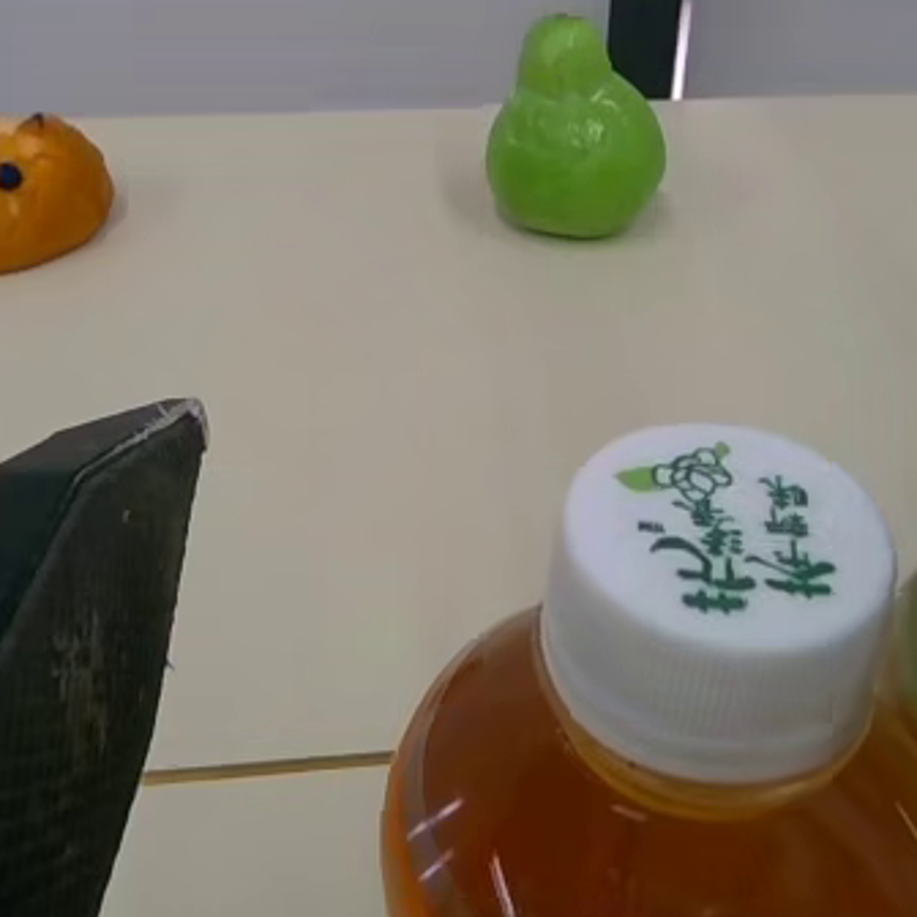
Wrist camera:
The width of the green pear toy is 6.8 cm.
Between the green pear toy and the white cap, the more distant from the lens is the green pear toy.
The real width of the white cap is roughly 2.7 cm.
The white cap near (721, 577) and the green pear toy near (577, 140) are 34.4 cm apart.
